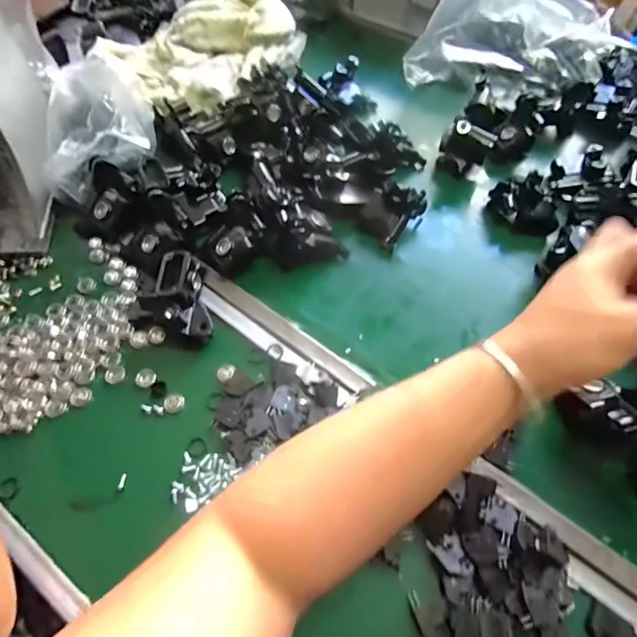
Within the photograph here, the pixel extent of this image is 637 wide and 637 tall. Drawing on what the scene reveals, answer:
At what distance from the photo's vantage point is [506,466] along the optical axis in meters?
0.393

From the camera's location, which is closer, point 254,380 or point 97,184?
point 254,380

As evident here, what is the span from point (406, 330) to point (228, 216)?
0.238m

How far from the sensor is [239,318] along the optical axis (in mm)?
472

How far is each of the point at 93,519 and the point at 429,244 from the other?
0.460 metres

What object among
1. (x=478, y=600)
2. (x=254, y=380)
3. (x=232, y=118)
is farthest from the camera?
(x=232, y=118)

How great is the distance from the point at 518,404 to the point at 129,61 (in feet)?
2.495

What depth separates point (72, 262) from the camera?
1.679ft

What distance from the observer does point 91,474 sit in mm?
398

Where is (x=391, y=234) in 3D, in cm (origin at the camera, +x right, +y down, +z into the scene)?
(9.0, -10.5, 51.7)

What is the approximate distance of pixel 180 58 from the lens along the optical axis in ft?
2.106

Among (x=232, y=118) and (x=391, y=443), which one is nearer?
(x=391, y=443)

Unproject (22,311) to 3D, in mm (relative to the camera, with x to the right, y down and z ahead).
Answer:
(-319, -8, 475)

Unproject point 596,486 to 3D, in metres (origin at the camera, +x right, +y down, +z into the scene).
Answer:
(0.295, 0.177, 0.443)

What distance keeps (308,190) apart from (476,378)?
1.228 feet

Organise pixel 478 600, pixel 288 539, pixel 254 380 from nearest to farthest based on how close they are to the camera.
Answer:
pixel 288 539
pixel 478 600
pixel 254 380

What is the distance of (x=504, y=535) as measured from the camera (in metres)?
0.361

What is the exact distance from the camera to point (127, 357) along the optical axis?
45.2 cm

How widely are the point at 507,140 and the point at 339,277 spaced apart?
34.2cm

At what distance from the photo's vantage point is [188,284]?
0.439m

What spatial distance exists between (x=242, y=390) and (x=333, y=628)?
0.215m

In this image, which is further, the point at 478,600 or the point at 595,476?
the point at 595,476

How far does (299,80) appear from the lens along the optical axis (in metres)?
0.609
